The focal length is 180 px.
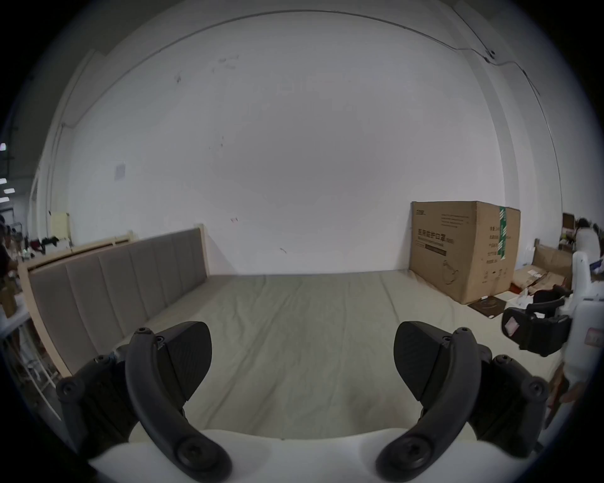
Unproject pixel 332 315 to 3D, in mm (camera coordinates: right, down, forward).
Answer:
(124, 297, 686)

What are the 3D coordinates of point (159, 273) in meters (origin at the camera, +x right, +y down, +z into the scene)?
(-0.699, 0.151, 0.690)

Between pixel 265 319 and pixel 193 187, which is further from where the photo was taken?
pixel 193 187

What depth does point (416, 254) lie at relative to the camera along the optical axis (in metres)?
1.069

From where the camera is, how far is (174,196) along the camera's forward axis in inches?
44.22

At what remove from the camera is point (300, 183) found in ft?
3.635

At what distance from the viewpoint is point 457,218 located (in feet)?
2.167

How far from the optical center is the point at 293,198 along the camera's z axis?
1.125 m

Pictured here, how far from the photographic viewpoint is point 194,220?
115.5 centimetres

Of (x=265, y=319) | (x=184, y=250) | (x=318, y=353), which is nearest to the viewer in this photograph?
(x=318, y=353)

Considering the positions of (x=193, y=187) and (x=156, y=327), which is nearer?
(x=156, y=327)

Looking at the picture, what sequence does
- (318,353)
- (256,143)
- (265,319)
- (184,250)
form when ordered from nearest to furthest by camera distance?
1. (318,353)
2. (265,319)
3. (184,250)
4. (256,143)

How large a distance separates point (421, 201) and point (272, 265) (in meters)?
1.179

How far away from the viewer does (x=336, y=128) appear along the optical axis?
3.378 feet

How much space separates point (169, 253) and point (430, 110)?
2089mm

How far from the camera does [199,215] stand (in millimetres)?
1149

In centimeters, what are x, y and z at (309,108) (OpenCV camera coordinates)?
(4.6, -92.3, 100.4)

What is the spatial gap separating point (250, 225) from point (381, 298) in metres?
0.905

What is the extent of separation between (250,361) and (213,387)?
0.461 ft

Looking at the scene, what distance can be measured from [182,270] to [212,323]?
451 millimetres

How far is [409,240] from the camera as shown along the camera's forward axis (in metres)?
1.157

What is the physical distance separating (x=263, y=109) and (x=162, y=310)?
1.374 meters
